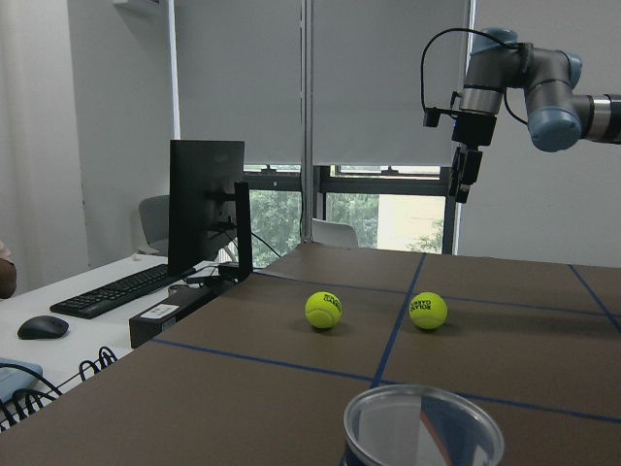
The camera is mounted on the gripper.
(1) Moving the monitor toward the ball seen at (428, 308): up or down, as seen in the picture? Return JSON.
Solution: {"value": "down"}
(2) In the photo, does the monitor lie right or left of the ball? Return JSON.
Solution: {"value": "left"}
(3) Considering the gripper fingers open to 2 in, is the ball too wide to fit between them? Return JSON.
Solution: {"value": true}
